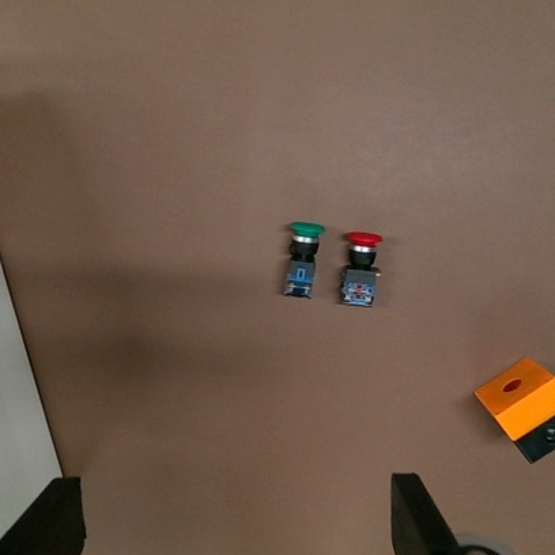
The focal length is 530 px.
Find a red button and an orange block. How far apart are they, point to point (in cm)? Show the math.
Red button: at (366, 240), depth ~ 56.2 cm
Orange block: at (527, 393), depth ~ 53.1 cm
Difference across the image ~ 22.4 cm
Depth difference = 56.2 - 53.1 = 3.1 cm
Total distance = sqrt(difference across the image**2 + depth difference**2) = sqrt(22.4**2 + 3.1**2) = 22.6 cm
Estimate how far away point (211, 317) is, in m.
0.62
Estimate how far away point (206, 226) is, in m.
0.60
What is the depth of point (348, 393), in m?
0.62
